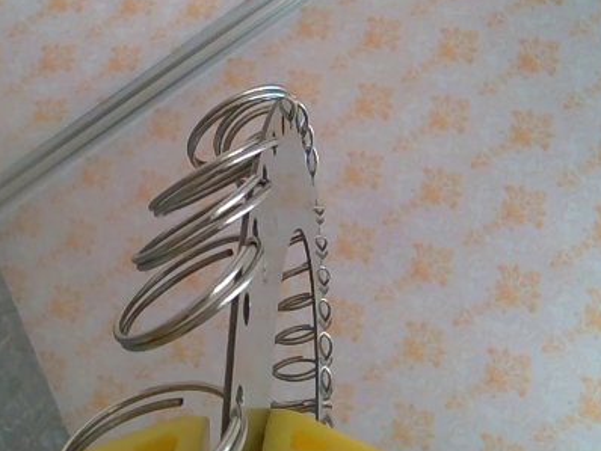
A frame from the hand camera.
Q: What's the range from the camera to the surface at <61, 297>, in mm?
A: 789 millimeters.
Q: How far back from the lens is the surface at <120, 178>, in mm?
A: 814 millimeters.
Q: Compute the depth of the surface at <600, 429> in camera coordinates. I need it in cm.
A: 66.3 centimeters.
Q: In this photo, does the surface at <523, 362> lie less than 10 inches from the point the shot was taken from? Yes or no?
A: No.
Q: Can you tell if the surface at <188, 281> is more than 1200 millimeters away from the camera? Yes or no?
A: No.
